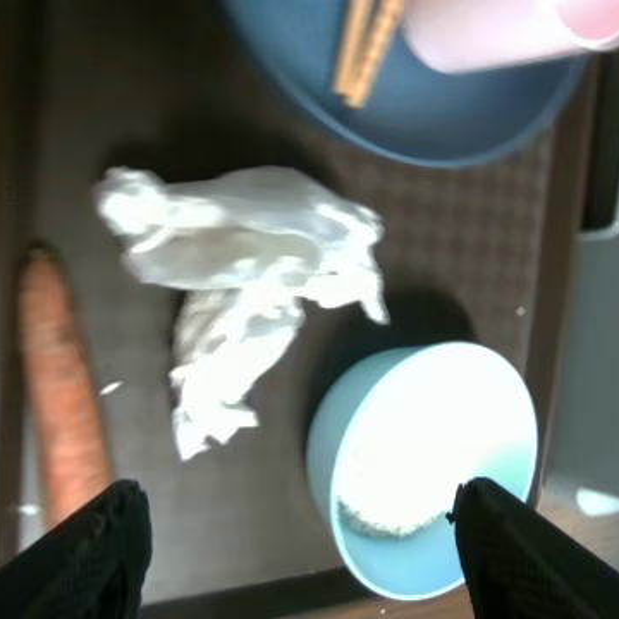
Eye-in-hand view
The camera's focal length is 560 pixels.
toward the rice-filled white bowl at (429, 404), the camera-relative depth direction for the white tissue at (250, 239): farther
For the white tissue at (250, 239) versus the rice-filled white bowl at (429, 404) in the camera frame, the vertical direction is up.
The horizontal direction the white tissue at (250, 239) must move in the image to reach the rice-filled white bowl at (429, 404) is right.
